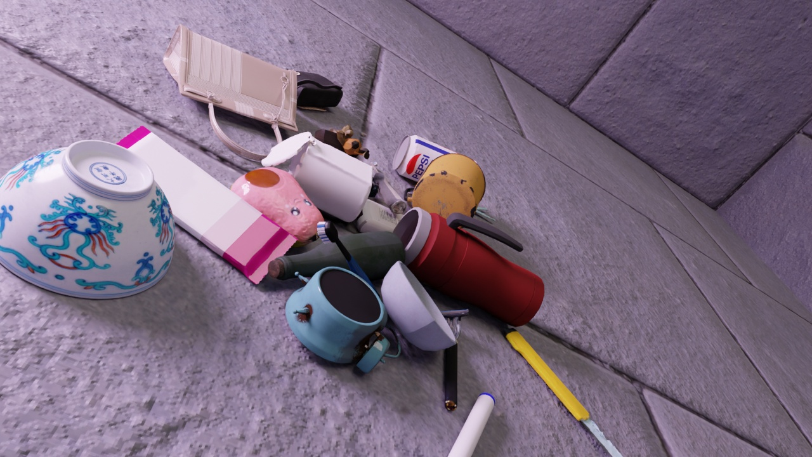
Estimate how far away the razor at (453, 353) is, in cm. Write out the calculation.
Edges: (451, 309), (454, 410)
Physical size parallel to the image plane ≈ 11.0 cm
Size in pixels = √((454 - 451)² + (410 - 309)²) = 101 px
Focal length ≈ 580 px
Depth = focal length · physical size / size in pixels = 580 · 11.0 / 101 = 63.2 cm
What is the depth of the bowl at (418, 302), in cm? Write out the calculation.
Edges: (390, 268), (449, 348)
Physical size parallel to the image plane ≈ 10.5 cm
Size in pixels = √((449 - 390)² + (348 - 268)²) = 99 px
Depth = focal length · physical size / size in pixels = 580 · 10.5 / 99 = 61.5 cm
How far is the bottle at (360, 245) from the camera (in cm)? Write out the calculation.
Edges: (272, 260), (404, 260)
Physical size parallel to the image plane ≈ 14.0 cm
Size in pixels = 404 - 272 = 132 px
Depth = focal length · physical size / size in pixels = 580 · 14.0 / 132 = 61.5 cm
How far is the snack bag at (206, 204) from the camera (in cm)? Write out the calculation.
Edges: (119, 141), (273, 259)
Physical size parallel to the image plane ≈ 19.2 cm
Size in pixels = √((273 - 119)² + (259 - 141)²) = 194 px
Depth = focal length · physical size / size in pixels = 580 · 19.2 / 194 = 57.4 cm
